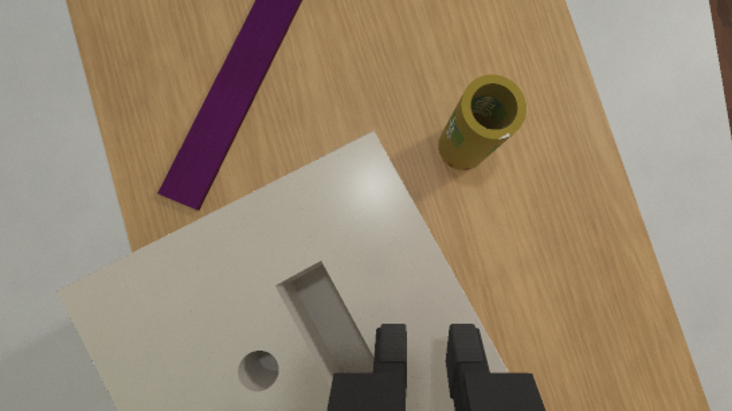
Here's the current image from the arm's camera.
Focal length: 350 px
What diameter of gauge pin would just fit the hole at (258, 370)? roughly 0.7 in
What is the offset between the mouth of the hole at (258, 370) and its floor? roughly 1.1 in
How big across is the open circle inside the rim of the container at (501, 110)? roughly 0.9 in
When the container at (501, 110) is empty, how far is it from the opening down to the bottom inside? roughly 2.2 in
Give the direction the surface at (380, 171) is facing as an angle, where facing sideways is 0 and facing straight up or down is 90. roughly 90 deg
